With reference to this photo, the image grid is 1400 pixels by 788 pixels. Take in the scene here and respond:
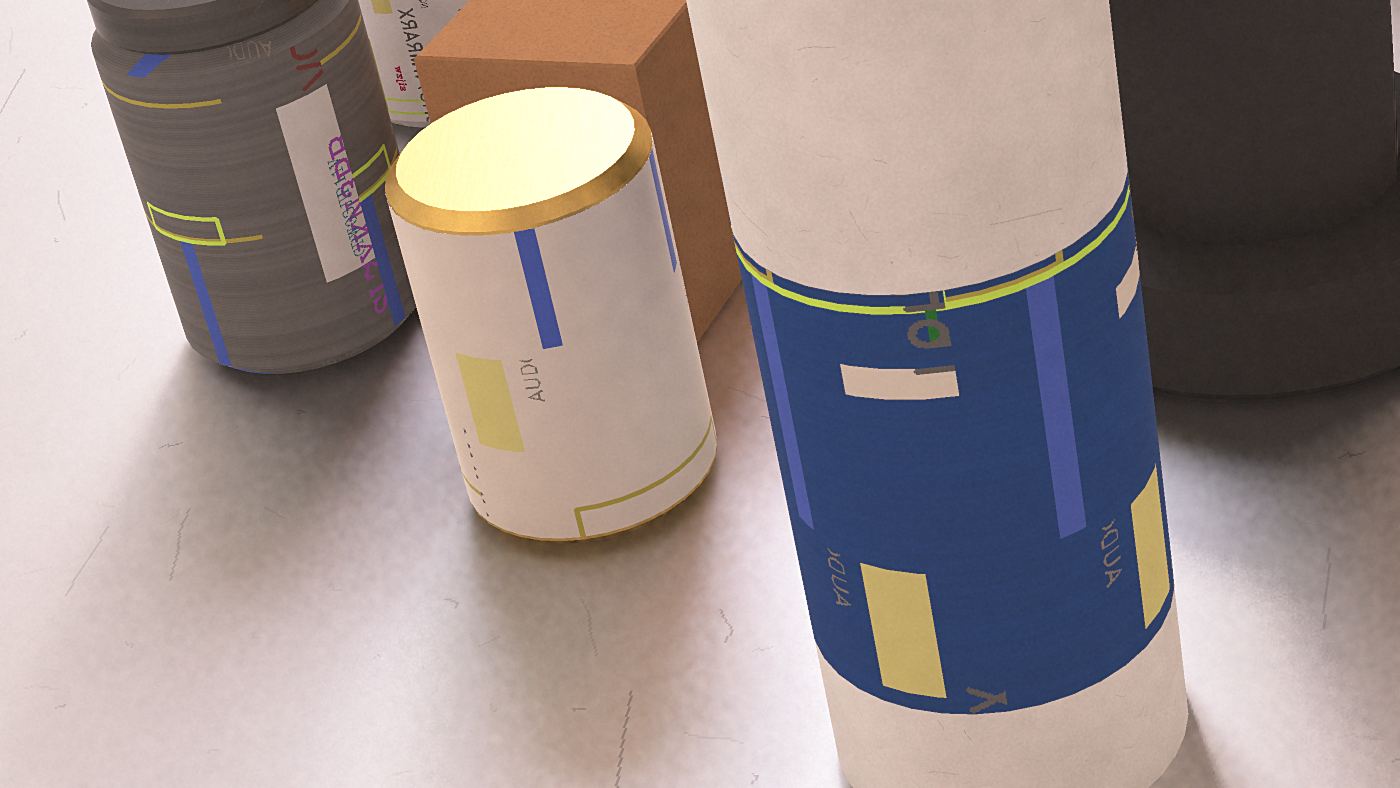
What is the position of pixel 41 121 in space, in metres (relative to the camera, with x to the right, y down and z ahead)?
(-0.252, -0.104, 1.108)

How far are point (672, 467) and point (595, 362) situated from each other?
0.046m

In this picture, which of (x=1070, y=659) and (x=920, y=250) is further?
(x=1070, y=659)

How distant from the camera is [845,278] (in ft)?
1.988

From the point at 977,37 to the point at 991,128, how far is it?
0.82 inches

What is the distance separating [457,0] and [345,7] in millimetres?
136

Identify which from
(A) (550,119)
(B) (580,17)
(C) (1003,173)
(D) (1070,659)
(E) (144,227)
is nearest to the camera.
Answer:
(C) (1003,173)

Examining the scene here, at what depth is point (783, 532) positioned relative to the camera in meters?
0.805

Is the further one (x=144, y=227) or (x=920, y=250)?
(x=144, y=227)

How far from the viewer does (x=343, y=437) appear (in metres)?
0.886

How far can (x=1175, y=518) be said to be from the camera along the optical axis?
0.779m

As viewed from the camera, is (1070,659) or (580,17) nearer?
(1070,659)

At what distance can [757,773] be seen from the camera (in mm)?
724

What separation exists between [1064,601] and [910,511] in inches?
1.73

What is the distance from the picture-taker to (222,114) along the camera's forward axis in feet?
2.836

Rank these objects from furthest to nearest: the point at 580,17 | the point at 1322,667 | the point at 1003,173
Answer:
1. the point at 580,17
2. the point at 1322,667
3. the point at 1003,173

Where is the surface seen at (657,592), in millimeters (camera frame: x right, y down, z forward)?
(-12, 54, 793)

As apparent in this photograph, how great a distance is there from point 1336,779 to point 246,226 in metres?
0.379

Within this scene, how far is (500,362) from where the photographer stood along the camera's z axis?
78.2 centimetres

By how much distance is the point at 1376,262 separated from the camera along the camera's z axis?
0.800 m

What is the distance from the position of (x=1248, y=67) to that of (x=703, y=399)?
17.7 cm

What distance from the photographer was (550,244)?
76.1cm

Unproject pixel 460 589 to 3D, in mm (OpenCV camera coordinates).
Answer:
(-67, 55, 810)
